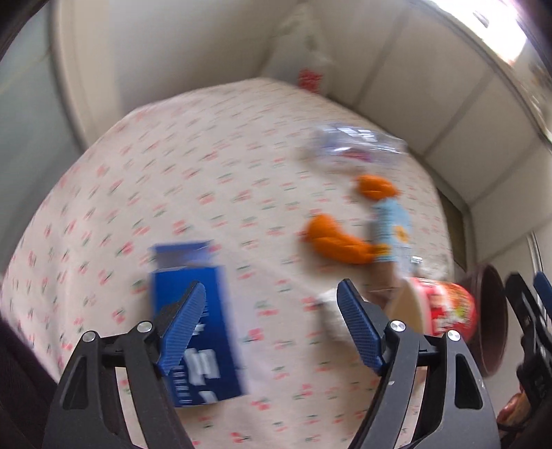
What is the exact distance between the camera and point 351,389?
0.521 feet

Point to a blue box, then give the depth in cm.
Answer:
(206,346), 11.7 cm

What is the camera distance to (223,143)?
0.884 feet

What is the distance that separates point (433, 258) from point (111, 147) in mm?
499

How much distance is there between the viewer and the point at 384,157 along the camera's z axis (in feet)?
1.012

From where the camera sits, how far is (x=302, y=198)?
25.4 centimetres

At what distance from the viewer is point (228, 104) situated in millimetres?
319

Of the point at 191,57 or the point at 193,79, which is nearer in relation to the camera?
the point at 191,57

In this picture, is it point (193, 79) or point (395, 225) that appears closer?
point (395, 225)

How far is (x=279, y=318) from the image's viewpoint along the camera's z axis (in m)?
0.183

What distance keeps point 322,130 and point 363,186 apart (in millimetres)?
102

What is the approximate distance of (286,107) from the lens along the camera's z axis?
351 mm

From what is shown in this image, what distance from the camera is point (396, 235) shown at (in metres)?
0.222

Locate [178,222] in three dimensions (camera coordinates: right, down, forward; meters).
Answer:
(-0.099, -0.002, 0.202)

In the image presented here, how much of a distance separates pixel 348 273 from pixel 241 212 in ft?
0.437

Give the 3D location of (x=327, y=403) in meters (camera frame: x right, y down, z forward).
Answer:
(0.051, 0.172, 0.148)

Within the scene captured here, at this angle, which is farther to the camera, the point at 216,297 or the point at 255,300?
the point at 255,300

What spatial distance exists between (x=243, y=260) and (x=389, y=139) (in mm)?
310
